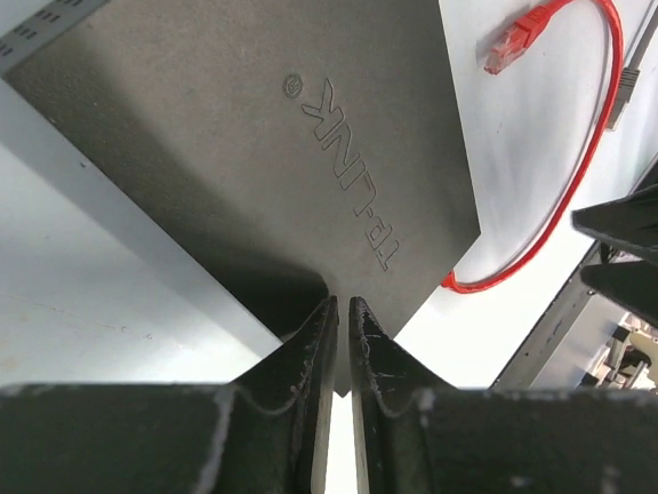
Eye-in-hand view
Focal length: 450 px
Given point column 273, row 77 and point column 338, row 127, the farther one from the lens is point column 338, row 127.
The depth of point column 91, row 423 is 3.3 cm.
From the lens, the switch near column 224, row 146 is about 10.7 cm away.
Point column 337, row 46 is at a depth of 11.6 cm.
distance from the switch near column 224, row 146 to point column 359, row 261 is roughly 6.9 cm
